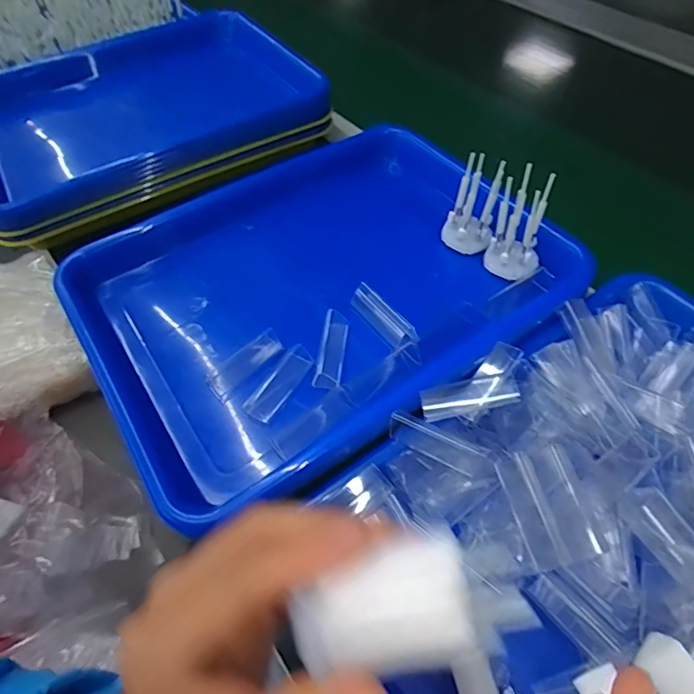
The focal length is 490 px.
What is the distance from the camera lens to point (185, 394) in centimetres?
32.9

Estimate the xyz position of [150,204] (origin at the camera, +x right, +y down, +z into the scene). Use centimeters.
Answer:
(-17.7, -12.9, 44.1)

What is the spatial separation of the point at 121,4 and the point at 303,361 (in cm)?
66.3

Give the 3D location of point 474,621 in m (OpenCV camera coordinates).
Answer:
(0.039, 0.084, 0.150)

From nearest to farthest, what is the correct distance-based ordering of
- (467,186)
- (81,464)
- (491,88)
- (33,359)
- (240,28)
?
(467,186), (240,28), (81,464), (33,359), (491,88)

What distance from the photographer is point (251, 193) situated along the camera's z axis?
41.7 centimetres

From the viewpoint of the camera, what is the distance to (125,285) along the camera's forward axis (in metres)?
0.38

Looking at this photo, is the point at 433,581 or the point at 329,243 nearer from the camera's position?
the point at 433,581

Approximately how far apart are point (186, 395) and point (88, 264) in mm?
132

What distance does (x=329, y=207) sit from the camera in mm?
455

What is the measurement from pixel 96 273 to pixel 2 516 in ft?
1.62

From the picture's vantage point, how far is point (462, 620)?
149mm

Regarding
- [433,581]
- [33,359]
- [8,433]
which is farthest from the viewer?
[33,359]

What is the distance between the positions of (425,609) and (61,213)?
1.345 ft

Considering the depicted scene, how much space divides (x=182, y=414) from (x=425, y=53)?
1.56 metres

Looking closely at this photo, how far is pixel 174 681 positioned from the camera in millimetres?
157

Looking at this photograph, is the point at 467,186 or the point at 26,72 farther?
the point at 26,72

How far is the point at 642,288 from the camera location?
348mm

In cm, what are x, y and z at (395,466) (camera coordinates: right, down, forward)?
(2.9, 7.1, 28.7)

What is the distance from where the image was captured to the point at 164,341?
34.4cm

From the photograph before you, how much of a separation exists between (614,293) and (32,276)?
1100mm

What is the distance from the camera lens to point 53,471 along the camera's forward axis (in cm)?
71.0
